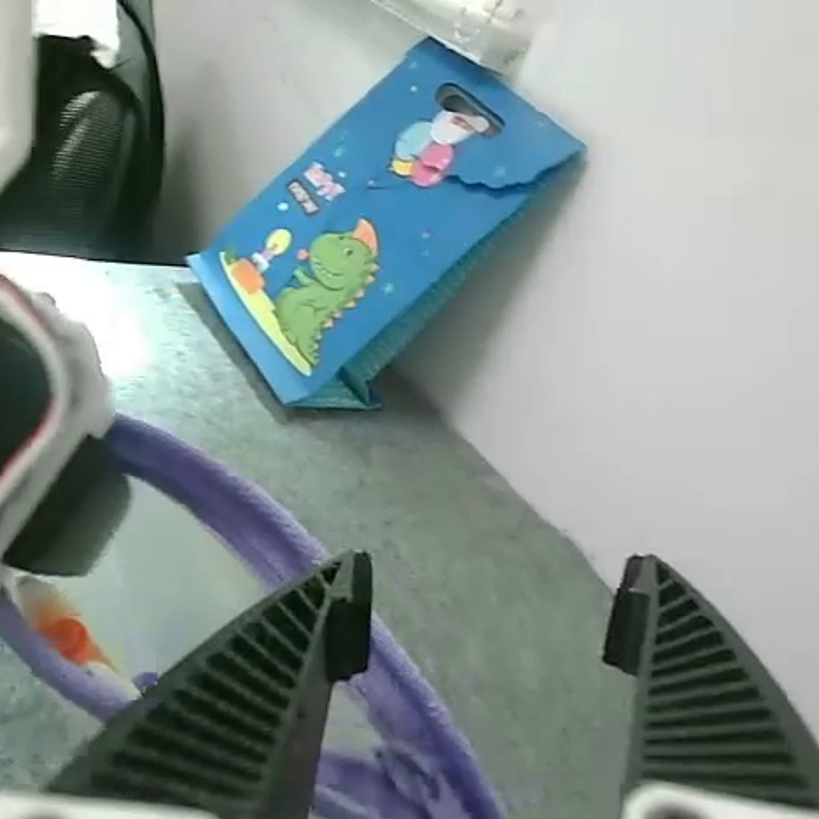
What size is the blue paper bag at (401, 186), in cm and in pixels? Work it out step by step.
True span ≈ 25.3 cm
Endpoints: (254, 365), (494, 75)
Span in pixels = √((494 - 254)² + (365 - 75)²) = 376 px
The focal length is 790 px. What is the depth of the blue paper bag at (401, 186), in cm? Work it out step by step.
Distance from the camera = focal length × true span / span in pixels = 790 × 25.3 / 376 = 53.2 cm
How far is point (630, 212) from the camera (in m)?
0.482
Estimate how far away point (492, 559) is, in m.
0.466
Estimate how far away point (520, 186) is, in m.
0.506
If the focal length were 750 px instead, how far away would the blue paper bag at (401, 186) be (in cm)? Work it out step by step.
Distance from the camera = focal length × true span / span in pixels = 750 × 25.3 / 376 = 50.5 cm
